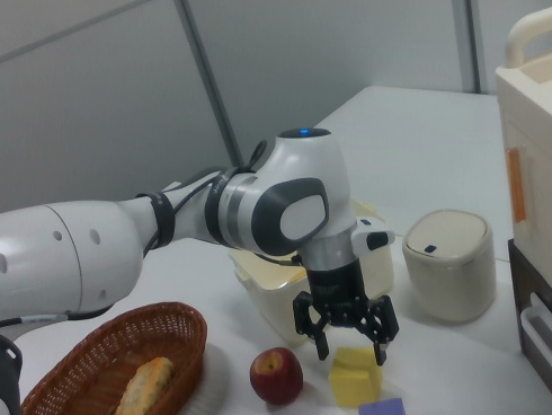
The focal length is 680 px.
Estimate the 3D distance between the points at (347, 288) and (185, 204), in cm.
23.7
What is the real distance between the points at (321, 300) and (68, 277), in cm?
38.3
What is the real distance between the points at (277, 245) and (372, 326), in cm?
23.6
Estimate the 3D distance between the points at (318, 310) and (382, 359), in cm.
11.2
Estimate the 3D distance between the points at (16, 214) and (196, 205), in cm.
25.7
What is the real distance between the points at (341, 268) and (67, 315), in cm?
37.6
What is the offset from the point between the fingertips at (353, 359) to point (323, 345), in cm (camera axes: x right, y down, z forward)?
-4.3, -1.7, 1.2
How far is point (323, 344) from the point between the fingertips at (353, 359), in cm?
4.8
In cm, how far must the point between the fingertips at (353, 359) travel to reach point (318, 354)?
5.2
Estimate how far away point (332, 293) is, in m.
0.90
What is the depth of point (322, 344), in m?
1.00
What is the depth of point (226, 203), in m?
0.80
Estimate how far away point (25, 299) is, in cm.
57.7
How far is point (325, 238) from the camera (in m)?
0.86
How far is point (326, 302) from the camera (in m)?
0.91
